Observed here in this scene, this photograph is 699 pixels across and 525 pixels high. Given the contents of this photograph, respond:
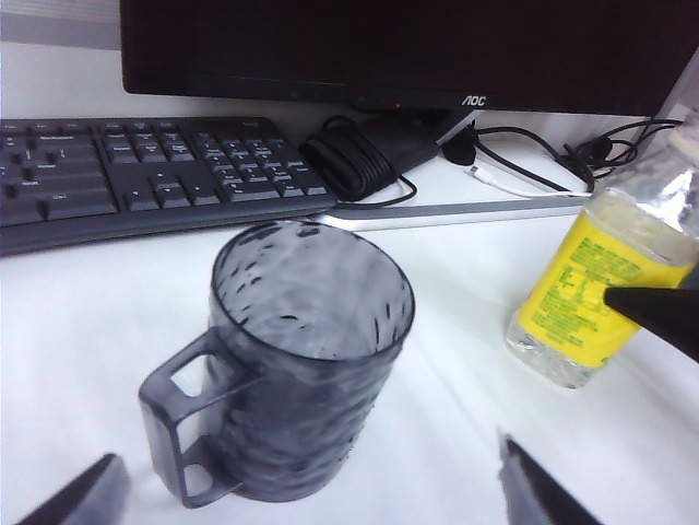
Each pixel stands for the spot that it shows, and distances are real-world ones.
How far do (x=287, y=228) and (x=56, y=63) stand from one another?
0.842 ft

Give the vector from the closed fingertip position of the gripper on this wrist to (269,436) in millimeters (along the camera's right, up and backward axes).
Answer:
(-24, -26, -88)

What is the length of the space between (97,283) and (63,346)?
46mm

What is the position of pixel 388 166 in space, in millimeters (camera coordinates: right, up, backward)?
(25, 84, -427)

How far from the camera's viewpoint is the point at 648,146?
0.726 metres

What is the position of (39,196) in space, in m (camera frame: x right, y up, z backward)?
(-0.184, 0.039, -0.288)

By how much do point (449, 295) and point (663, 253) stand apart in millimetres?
140

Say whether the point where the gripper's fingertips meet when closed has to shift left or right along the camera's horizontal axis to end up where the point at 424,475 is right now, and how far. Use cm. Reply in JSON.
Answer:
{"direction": "right", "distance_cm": 4.1}

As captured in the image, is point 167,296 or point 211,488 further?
point 167,296

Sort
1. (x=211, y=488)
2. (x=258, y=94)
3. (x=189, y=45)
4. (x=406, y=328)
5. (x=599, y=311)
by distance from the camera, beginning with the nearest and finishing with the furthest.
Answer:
(x=406, y=328) → (x=211, y=488) → (x=599, y=311) → (x=189, y=45) → (x=258, y=94)

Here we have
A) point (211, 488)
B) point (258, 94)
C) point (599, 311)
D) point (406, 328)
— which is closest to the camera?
point (406, 328)

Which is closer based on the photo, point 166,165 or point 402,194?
point 166,165

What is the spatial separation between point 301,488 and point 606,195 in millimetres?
205

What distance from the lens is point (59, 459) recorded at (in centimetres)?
20.3

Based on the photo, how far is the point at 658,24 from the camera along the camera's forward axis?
0.449m

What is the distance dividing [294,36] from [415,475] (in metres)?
0.269

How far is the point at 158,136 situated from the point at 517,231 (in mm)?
311

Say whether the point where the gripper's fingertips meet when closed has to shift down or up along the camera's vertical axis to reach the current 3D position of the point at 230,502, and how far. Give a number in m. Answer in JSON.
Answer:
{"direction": "down", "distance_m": 0.062}

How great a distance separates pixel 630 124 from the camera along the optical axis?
0.699 metres

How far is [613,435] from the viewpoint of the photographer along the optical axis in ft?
0.950

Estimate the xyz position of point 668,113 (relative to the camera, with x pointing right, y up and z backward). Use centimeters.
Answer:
(45.0, 21.8, -72.2)

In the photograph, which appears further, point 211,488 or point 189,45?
point 189,45

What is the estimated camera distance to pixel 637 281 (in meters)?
0.257

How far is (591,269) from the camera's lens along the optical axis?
10.44 inches

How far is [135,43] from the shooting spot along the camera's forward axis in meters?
0.285

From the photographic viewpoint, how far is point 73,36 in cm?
33.8

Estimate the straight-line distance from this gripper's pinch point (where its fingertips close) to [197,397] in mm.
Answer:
73
